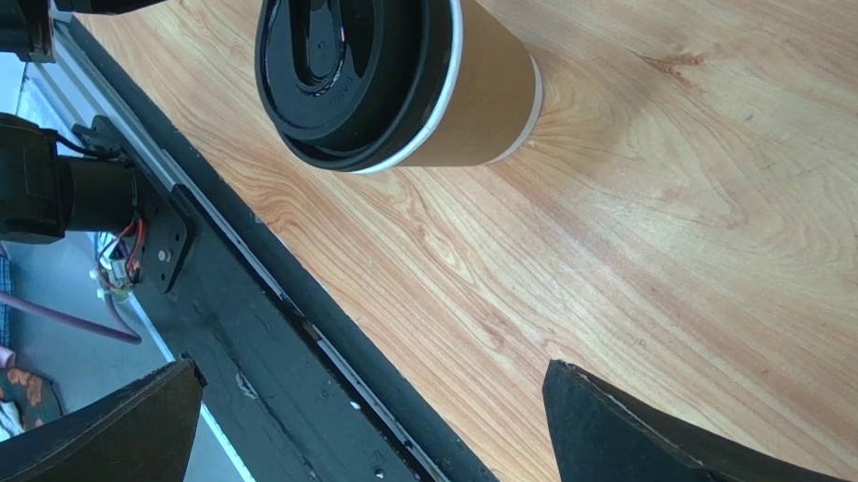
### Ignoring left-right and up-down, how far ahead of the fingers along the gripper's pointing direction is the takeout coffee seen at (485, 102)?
Something like 129 millimetres.

